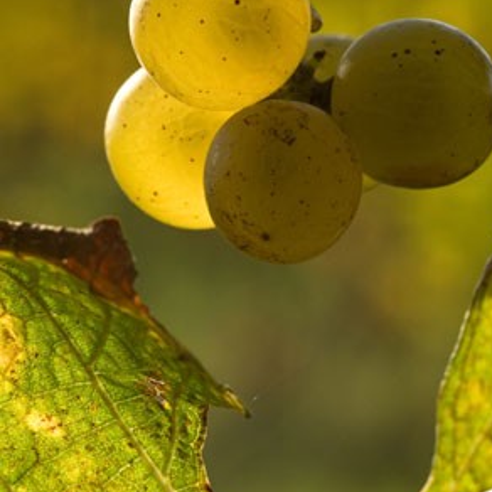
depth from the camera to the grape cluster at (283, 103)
about 7 inches

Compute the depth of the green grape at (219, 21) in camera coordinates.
about 7 inches

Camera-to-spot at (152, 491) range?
about 8 inches

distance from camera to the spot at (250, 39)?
about 7 inches

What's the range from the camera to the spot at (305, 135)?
about 7 inches

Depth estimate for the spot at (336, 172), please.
about 7 inches

